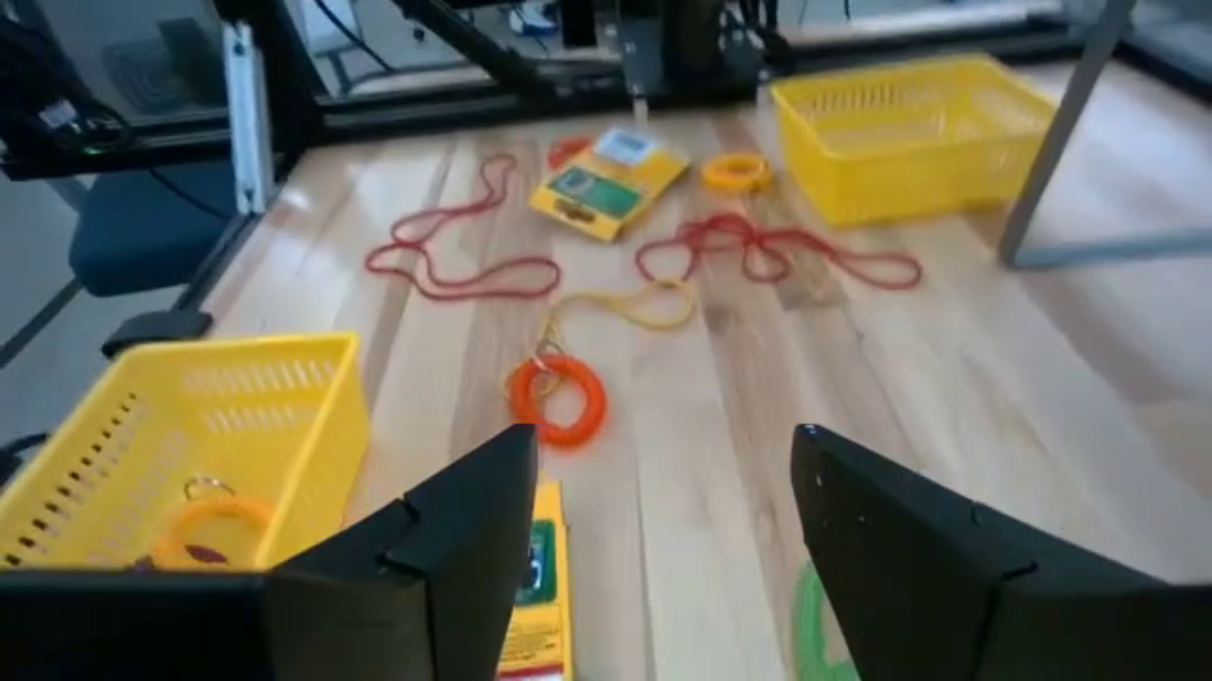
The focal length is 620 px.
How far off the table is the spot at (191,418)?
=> 0.021 m
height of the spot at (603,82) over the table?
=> 0.021 m
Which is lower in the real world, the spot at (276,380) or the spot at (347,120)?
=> The spot at (347,120)
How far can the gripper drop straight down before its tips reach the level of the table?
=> 0.141 m
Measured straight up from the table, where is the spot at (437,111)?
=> 0.015 m
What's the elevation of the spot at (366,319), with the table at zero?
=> 0.000 m
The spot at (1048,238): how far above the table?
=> 0.000 m
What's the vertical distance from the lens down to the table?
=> 0.231 m
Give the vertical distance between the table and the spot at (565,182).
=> 0.018 m
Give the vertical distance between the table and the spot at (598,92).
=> 0.019 m
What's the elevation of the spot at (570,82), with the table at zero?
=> 0.023 m
